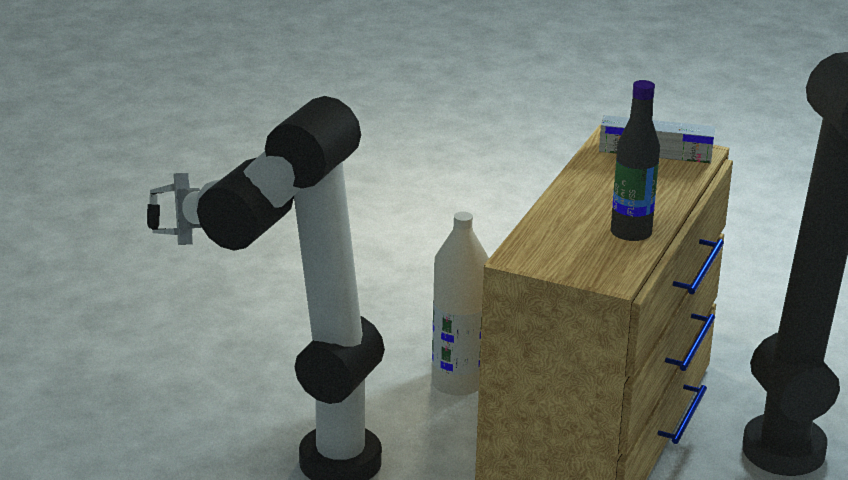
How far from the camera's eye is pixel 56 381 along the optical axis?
289.6 centimetres

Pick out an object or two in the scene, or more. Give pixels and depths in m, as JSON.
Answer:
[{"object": "box", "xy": [670, 138], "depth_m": 2.725}, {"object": "plug", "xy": [153, 212], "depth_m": 2.645}]

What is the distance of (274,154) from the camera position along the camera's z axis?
2436 mm

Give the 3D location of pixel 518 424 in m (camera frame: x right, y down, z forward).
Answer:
(0.137, 0.267, 2.539)

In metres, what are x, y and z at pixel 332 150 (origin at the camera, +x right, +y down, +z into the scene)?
(-0.126, -0.123, 2.418)

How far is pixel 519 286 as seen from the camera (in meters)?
2.430

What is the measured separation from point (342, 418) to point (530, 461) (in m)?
0.290

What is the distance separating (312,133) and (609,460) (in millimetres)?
628

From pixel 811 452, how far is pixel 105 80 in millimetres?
1936

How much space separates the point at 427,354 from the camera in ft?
9.804

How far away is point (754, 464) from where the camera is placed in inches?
107.28

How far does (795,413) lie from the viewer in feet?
8.712

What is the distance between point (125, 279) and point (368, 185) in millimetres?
578

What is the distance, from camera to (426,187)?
138.79 inches

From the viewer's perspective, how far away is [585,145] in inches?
109.45

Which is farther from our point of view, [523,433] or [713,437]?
[713,437]

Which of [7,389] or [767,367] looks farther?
[7,389]

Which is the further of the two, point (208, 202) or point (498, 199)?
point (498, 199)
